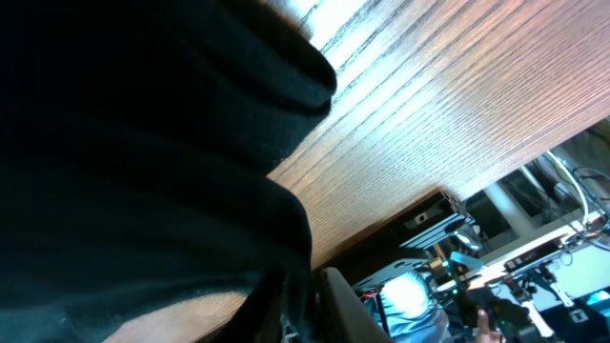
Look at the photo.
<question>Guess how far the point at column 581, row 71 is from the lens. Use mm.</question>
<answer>The depth is 157 millimeters.</answer>
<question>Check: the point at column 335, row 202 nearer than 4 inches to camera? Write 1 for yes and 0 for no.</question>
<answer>0</answer>
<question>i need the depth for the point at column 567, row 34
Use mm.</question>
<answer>127 millimeters from the camera.</answer>
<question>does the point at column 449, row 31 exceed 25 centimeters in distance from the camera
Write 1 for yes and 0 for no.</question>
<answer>0</answer>
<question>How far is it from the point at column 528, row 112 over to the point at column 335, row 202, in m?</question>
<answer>It's about 0.121 meters.</answer>
